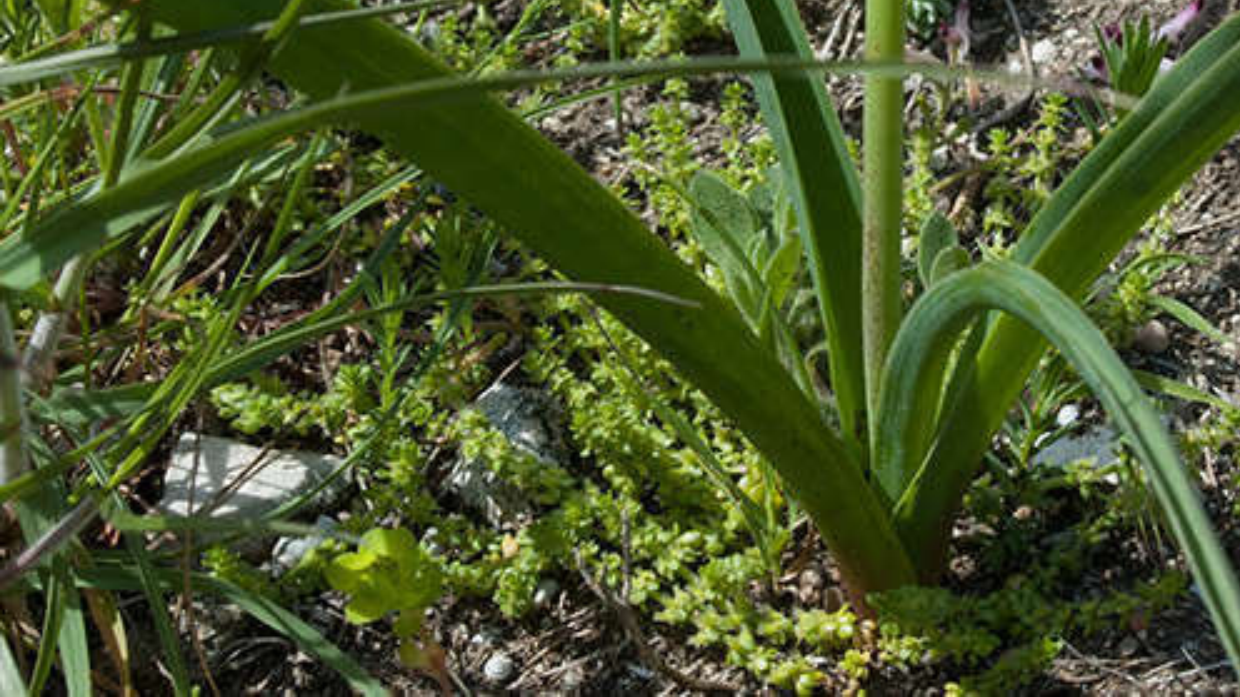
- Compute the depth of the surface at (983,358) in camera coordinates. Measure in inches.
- about 18.0 inches
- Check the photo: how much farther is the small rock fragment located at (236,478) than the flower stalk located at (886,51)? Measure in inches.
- about 2.8 inches
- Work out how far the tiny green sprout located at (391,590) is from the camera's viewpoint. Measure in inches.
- about 18.8 inches
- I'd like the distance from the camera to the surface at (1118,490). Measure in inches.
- about 20.6 inches
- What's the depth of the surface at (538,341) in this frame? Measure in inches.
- about 21.6 inches
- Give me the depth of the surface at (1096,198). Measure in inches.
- about 17.3 inches
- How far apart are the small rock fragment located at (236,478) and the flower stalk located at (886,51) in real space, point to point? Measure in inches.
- about 6.6 inches
